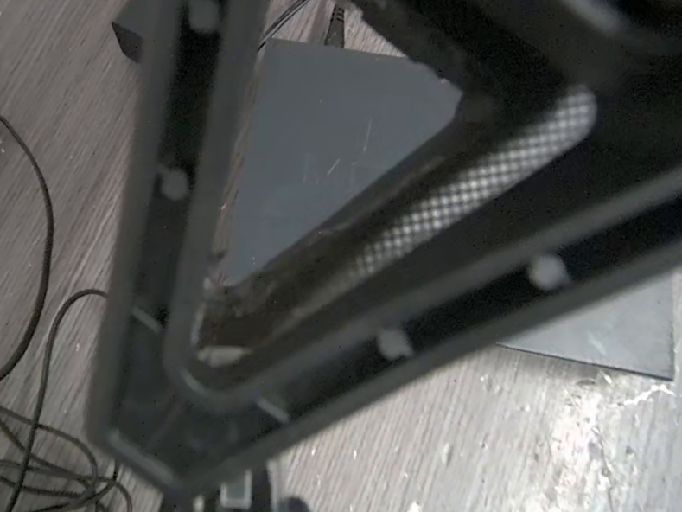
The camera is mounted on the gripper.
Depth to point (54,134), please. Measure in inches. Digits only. 9.5
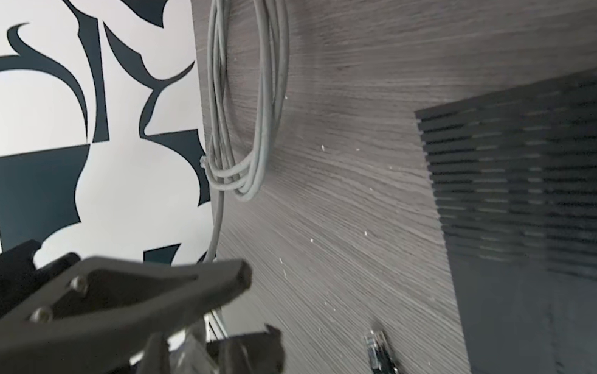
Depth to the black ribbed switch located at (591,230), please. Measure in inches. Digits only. 5.1
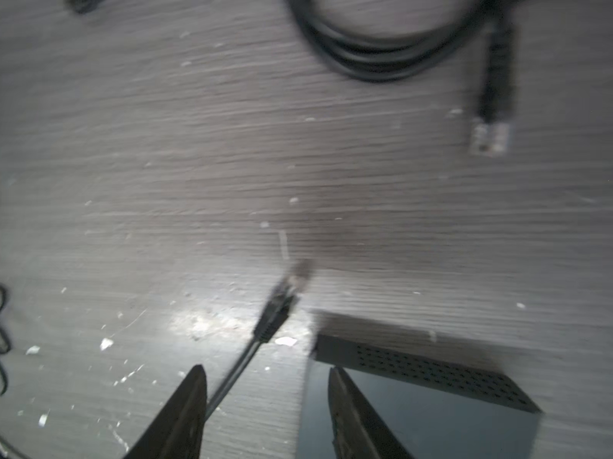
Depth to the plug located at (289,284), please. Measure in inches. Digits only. 6.1
